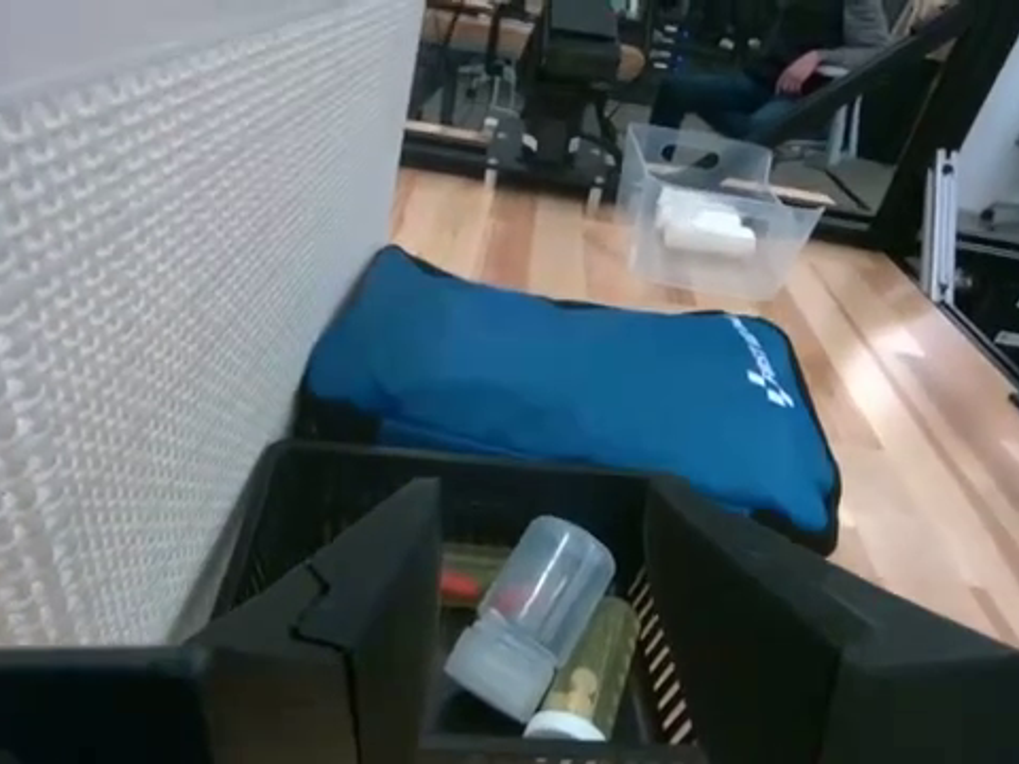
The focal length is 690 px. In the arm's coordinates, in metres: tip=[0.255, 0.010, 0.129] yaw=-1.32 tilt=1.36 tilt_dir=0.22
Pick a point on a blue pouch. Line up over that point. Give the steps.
Blue pouch: at (593, 404)
Going straight down, the gripper lands: below the picture
Offset right in the picture: about 0.041 m
Offset up in the picture: about 0.152 m
Picture right, in the arm's axes = (cos(yaw), sin(yaw)) = (cos(-1.32), sin(-1.32)) = (0.248, -0.969)
Picture up, in the arm's axes = (-sin(yaw), cos(yaw)) = (0.969, 0.248)
Move = offset right * picture right + offset up * picture up = 0.041 * (0.248, -0.969) + 0.152 * (0.969, 0.248) = (0.157, -0.002) m
Target = tip + move = (0.255, 0.010) + (0.157, -0.002) = (0.412, 0.008) m
Distance to move = sqrt(0.157^2 + (-0.002)^2) = 0.157 m
Lined up before moving (within 0.02 m)? 0.157 >= 0.02, so no
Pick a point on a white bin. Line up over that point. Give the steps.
White bin: at (85, 319)
Going straight down, the gripper lands: below the picture
Offset right in the picture: about -0.080 m
Offset up in the picture: about 0.021 m
Picture right, in the arm's axes = (cos(yaw), sin(yaw)) = (cos(-1.32), sin(-1.32)) = (0.248, -0.969)
Picture up, in the arm's axes = (-sin(yaw), cos(yaw)) = (0.969, 0.248)
Move = offset right * picture right + offset up * picture up = -0.080 * (0.248, -0.969) + 0.021 * (0.969, 0.248) = (0.001, 0.083) m
Target = tip + move = (0.255, 0.010) + (0.001, 0.083) = (0.256, 0.093) m
Distance to move = sqrt(0.001^2 + 0.083^2) = 0.083 m
Lined up before moving (within 0.02 m)? 0.083 >= 0.02, so no
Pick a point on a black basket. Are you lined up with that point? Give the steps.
Black basket: at (364, 478)
Going straight down, the gripper lands: below the picture
Offset right in the picture: about -0.046 m
Offset up in the picture: about 0.119 m
Picture right, in the arm's axes = (cos(yaw), sin(yaw)) = (cos(-1.32), sin(-1.32)) = (0.248, -0.969)
Picture up, in the arm's axes = (-sin(yaw), cos(yaw)) = (0.969, 0.248)
Move = offset right * picture right + offset up * picture up = -0.046 * (0.248, -0.969) + 0.119 * (0.969, 0.248) = (0.104, 0.074) m
Target = tip + move = (0.255, 0.010) + (0.104, 0.074) = (0.359, 0.084) m
Distance to move = sqrt(0.104^2 + 0.074^2) = 0.128 m
Lined up (within 0.02 m)? 0.128 >= 0.02, so no
